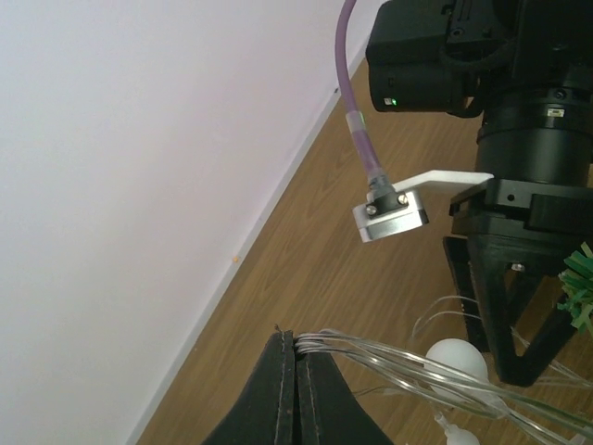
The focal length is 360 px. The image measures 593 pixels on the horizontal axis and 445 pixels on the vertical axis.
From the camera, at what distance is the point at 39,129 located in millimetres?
307

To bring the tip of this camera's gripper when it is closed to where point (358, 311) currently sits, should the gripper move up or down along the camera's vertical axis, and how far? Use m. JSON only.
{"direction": "down", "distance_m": 0.042}

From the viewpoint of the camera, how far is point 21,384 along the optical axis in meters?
0.36

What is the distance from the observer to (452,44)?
19.0 cm

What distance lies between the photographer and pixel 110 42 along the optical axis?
32.0 centimetres

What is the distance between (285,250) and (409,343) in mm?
174

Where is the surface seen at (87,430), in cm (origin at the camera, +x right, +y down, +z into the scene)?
(-24.6, 24.2, 42.6)

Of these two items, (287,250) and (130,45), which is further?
(287,250)

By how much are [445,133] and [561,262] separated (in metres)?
0.21

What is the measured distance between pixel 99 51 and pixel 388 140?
0.29 m

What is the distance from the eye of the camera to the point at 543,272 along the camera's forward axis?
0.17 m

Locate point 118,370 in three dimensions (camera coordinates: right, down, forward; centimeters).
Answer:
(-21.0, 17.1, 42.8)

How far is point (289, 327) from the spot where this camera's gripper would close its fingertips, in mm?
277

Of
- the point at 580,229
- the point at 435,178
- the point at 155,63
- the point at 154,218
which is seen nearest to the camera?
the point at 580,229

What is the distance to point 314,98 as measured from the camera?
494 mm

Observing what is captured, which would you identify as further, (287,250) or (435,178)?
(287,250)

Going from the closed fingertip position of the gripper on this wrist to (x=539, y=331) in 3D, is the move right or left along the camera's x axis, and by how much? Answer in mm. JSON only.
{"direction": "right", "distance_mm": 123}

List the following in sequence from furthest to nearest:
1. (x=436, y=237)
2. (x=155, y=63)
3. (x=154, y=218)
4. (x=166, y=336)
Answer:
(x=166, y=336) → (x=154, y=218) → (x=155, y=63) → (x=436, y=237)

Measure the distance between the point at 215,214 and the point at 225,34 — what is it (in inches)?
7.97

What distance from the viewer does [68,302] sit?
0.37m

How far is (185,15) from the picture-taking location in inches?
13.92

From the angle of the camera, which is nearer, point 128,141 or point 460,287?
point 460,287

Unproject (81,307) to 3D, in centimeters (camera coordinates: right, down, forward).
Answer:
(-22.4, 8.5, 37.8)

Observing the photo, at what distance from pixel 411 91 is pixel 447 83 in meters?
0.02

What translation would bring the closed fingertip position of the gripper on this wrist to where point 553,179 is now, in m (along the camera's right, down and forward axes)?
(0.129, -0.058, 0.085)

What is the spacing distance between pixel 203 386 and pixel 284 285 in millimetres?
146

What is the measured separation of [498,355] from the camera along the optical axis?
0.18 metres
